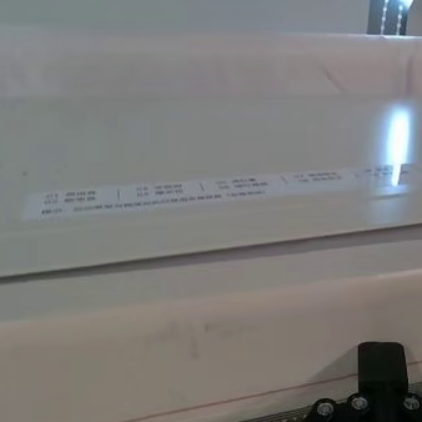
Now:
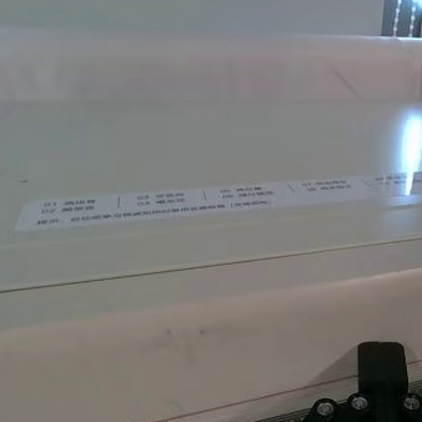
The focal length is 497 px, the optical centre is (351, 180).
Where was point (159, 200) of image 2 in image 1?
[157, 191]
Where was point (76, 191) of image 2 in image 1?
[79, 182]
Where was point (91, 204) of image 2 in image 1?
[92, 195]
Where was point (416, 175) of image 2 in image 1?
[403, 166]
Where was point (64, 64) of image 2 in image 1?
[56, 61]
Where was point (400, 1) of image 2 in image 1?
[387, 0]
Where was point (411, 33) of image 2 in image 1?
[398, 31]
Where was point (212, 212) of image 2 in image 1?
[212, 201]
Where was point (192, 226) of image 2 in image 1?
[194, 213]
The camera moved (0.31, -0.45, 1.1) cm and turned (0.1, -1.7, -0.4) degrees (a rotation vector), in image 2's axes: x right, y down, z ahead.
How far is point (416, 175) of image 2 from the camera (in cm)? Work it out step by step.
Match in image 1: (403, 166)
Lens distortion: small
Without the rotation = (403, 166) rotated by (-0.1, 1.7, 0.4) degrees = (418, 167)
Parallax in y = 167 - 175 = -8 px, too small to triangulate
Depth ≈ 26.4 cm
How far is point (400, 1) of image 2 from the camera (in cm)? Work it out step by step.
Match in image 1: (387, 0)
Lens distortion: small
Without the rotation = (387, 0) rotated by (-0.1, 1.7, 0.4) degrees = (403, 1)
Parallax in x = 403 - 400 = 3 px, too small to triangulate
Depth ≈ 73.4 cm
